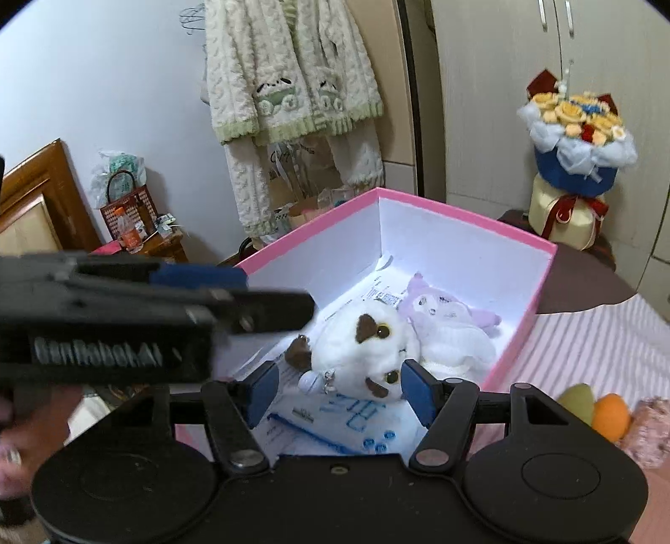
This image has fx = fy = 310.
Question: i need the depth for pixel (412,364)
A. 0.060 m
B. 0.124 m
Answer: B.

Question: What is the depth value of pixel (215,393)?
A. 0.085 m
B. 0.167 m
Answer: A.

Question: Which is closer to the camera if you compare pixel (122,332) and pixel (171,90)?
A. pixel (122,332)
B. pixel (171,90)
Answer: A.

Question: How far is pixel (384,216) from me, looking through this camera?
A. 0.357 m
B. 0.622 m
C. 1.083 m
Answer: A.

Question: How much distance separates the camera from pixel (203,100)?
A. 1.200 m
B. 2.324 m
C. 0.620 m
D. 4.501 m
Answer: A.

